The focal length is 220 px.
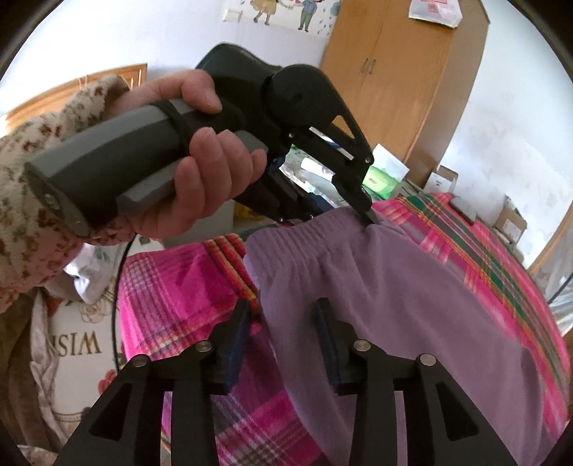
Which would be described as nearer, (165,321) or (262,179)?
(165,321)

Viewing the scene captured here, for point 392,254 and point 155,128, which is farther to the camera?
point 392,254

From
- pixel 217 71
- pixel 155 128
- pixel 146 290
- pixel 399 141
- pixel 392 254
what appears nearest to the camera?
pixel 155 128

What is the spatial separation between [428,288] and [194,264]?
17.9 centimetres

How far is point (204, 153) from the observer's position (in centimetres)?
7.7

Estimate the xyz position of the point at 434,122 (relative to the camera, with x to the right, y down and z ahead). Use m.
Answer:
(0.746, -0.622, 0.792)

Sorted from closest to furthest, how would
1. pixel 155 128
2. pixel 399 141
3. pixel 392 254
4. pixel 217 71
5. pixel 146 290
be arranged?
pixel 155 128 → pixel 217 71 → pixel 146 290 → pixel 392 254 → pixel 399 141

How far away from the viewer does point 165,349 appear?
0.323 feet

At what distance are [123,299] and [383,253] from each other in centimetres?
19.1

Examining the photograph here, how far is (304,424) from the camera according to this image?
0.275ft

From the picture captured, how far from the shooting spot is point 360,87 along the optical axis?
0.934m

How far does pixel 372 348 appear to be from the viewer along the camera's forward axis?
7.2cm

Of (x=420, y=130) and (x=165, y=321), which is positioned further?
(x=420, y=130)

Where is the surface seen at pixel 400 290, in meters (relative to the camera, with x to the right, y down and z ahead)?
(0.084, 0.032, 0.143)

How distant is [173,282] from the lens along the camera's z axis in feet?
0.424

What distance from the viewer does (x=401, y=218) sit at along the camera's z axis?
0.264m

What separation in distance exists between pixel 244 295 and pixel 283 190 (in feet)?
0.296

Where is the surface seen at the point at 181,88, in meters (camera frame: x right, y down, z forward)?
(-0.052, -0.079, 0.080)

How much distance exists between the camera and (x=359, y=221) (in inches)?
6.91

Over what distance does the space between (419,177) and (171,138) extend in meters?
1.409

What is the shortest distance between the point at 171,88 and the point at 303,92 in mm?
73

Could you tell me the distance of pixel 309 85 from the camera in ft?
0.336

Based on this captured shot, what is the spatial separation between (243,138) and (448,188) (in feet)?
4.779
